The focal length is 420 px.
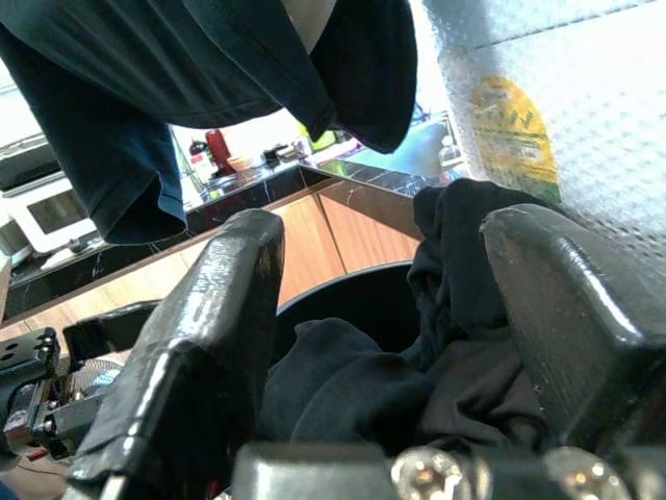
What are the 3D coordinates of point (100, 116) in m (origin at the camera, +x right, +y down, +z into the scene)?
(-0.256, -0.138, 0.458)

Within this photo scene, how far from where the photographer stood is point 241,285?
0.210ft

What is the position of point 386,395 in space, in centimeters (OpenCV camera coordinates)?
(2.5, 7.2, 19.5)

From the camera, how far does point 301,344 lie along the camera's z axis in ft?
0.789

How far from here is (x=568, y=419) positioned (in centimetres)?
7.0

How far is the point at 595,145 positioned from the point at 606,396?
21.8cm

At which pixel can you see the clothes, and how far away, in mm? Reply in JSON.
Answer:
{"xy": [458, 375], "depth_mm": 206}

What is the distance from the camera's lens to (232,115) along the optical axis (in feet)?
1.408

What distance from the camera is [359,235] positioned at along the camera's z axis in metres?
1.183

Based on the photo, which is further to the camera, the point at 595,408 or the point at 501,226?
the point at 501,226

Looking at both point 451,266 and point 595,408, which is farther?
point 451,266

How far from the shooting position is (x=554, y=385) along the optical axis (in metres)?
0.075

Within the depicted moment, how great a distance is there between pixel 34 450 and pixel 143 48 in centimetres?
31.7

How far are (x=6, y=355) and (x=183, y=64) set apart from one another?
0.865 ft

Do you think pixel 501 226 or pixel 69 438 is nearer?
pixel 501 226

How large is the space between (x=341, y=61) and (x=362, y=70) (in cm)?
1.6

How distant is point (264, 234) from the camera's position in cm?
7.7

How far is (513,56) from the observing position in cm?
26.0
